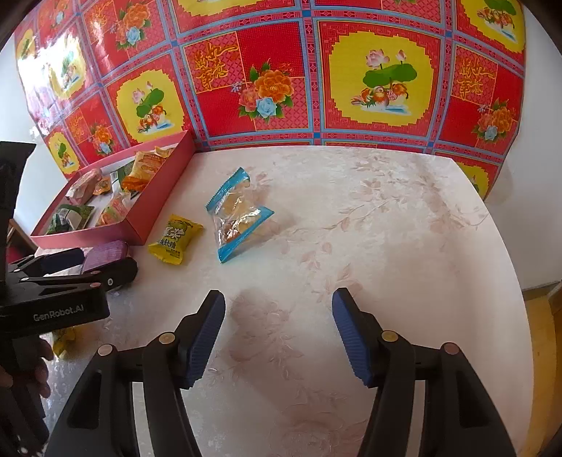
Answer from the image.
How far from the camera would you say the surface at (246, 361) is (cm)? It's about 10.5 centimeters away.
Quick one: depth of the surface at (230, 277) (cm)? 14.4 centimeters, roughly.
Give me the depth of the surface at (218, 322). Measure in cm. The depth is 10.0 centimeters.
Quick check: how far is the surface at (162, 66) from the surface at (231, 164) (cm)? They're about 16.2 centimeters apart.
